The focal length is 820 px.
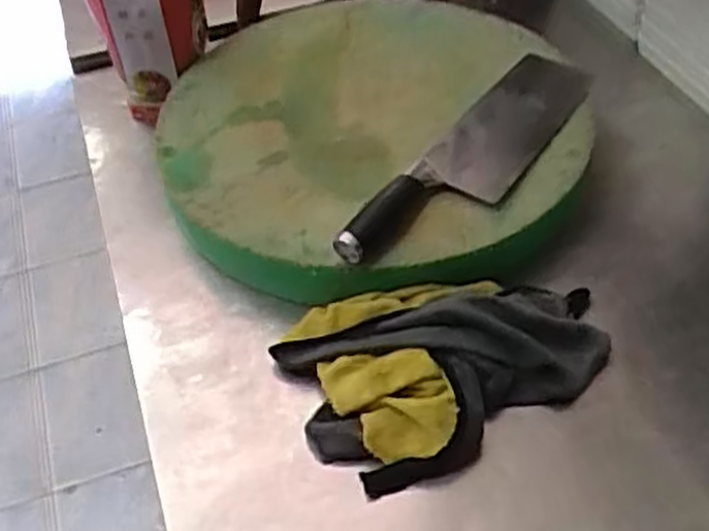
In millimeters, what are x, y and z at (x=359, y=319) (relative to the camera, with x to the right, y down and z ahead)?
(4, 44, 667)

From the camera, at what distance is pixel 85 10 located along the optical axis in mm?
871

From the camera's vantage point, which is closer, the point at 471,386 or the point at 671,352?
the point at 471,386

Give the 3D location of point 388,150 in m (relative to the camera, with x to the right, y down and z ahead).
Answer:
(0.033, -0.111, 0.787)

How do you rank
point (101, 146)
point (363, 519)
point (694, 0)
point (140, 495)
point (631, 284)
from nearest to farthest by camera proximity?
point (363, 519)
point (631, 284)
point (101, 146)
point (694, 0)
point (140, 495)

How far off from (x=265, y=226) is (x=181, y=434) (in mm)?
187

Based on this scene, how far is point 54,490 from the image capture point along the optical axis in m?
1.45

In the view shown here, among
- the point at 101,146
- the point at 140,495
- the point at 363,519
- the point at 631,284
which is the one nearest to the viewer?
the point at 363,519

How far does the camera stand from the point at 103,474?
144.7 centimetres

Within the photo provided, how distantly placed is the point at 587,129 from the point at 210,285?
1.222 ft

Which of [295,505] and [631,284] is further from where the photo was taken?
[631,284]

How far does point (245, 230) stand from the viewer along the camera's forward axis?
70.1 cm

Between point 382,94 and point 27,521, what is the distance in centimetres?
104.6

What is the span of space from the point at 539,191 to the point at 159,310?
0.35m

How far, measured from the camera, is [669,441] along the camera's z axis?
595 millimetres

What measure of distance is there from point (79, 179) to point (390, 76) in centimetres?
136.1

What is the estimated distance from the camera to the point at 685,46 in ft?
3.15

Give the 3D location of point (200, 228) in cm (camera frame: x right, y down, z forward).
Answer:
(-13.4, -3.2, 71.5)

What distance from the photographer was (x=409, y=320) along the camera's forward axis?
2.085ft

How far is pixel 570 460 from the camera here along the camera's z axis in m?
0.59

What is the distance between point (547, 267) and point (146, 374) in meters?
0.35

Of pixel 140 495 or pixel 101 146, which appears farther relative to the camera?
pixel 140 495

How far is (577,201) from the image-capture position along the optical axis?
0.75 m
